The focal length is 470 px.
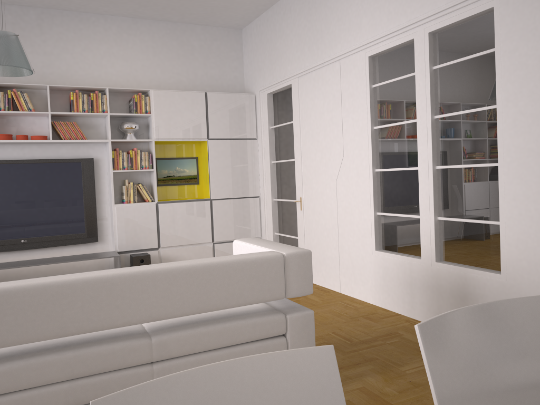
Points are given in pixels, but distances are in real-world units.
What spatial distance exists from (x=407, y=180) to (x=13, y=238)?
4552 millimetres

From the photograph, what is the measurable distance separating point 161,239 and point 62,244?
1194 millimetres

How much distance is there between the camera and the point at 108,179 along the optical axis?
6079 mm

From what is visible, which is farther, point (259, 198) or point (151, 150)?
point (259, 198)

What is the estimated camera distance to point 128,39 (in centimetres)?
628

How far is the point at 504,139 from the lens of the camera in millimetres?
3164

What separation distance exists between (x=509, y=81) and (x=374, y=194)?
1.66m

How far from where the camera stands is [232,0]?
5832 mm

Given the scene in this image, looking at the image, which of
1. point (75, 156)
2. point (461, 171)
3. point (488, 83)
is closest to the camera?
point (488, 83)

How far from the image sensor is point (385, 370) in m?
3.01

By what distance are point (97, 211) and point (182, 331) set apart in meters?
4.11

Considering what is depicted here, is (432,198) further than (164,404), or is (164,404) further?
(432,198)

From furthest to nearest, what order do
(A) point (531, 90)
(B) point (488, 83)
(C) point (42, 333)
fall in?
(B) point (488, 83) → (A) point (531, 90) → (C) point (42, 333)

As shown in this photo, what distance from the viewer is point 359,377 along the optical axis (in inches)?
115

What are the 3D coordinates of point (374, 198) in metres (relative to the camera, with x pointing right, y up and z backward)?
(1.00, -0.05, -4.46)

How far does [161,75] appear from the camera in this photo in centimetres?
648

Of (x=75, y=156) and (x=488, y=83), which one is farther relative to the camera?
(x=75, y=156)

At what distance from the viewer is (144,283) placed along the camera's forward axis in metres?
2.27

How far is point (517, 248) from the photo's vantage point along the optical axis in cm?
312

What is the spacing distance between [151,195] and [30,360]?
4.17 meters

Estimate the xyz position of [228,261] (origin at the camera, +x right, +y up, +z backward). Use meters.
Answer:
(-0.22, -0.36, -2.47)

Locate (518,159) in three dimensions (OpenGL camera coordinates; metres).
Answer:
(1.64, 0.22, -3.09)

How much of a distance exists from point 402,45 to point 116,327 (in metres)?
3.25
